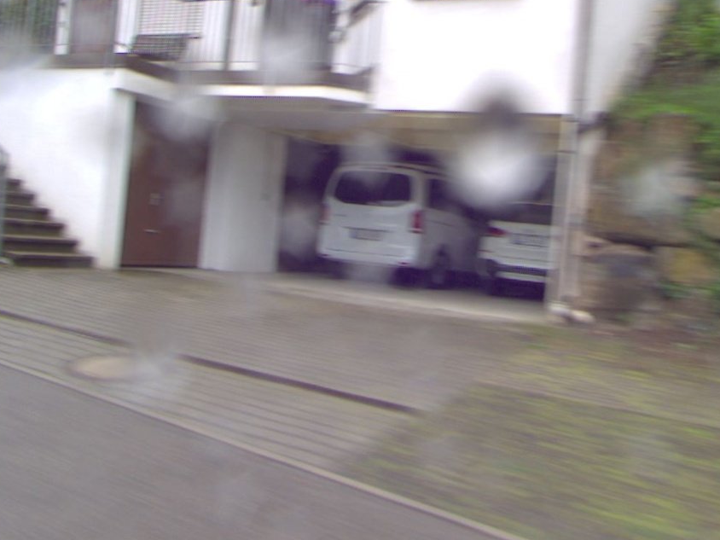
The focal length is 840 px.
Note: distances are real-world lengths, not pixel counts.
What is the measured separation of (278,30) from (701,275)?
298 inches

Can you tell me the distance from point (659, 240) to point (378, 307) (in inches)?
131

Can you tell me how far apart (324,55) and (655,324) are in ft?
17.9

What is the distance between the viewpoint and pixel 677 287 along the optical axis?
889 centimetres

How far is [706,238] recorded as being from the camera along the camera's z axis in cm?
879

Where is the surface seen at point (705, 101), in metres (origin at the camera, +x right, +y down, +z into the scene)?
(3.97, -1.86, 9.38)

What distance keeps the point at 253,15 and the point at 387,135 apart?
2.84 meters

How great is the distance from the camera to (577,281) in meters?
9.33

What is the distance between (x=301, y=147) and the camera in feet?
49.7

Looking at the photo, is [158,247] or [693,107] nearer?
[693,107]

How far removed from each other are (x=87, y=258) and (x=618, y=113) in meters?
6.73

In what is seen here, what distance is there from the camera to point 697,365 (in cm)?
776

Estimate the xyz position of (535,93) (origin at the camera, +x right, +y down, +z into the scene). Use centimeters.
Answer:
(203, -197, 957)

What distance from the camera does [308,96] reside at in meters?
10.5

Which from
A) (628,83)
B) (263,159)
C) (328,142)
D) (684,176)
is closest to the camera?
(684,176)

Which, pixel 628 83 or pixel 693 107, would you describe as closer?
pixel 693 107

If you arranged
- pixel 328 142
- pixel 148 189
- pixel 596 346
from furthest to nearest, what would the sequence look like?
pixel 328 142, pixel 148 189, pixel 596 346

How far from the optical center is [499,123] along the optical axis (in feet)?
33.3

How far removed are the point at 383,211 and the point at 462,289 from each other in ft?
8.49

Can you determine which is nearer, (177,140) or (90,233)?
(90,233)

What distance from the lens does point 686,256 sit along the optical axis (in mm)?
8815

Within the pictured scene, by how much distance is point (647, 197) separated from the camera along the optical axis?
9.04 metres

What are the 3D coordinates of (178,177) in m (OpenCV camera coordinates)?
(-2.71, -1.35, 12.73)
